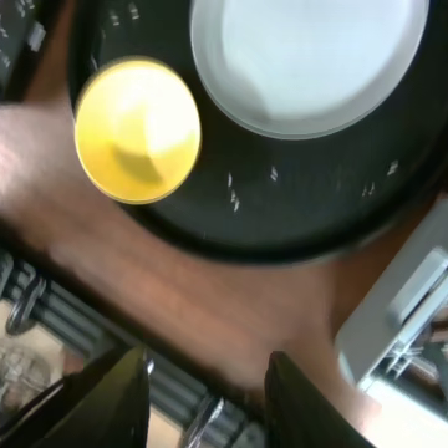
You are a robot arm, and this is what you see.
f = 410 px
Prompt: What is the depth gap between the gripper fingertips and the yellow bowl @ (137,120), along the approach direction only?
Response: 330 mm.

Prompt: How should I move, left or right, to get my gripper in line with the yellow bowl @ (137,120)?
Response: Left.

